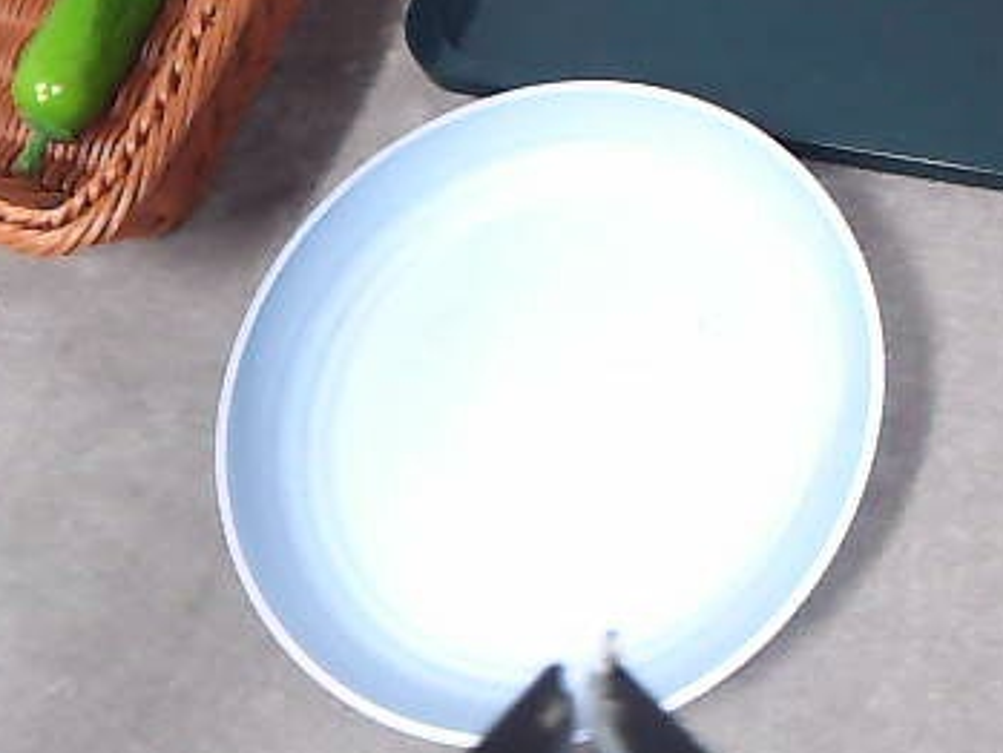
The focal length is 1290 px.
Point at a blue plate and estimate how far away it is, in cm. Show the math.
Location: (303, 599)
Edges: (217, 469), (884, 344)
Size in the image = sqrt((884 - 217)^2 + (469 - 344)^2) = 679 px
Actual size: about 20.1 cm
Depth = focal length * actual size / size in the image = 1290 * 20.1 / 679 = 38.2 cm
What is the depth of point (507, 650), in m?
0.372
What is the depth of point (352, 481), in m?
0.406
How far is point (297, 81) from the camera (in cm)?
46.1
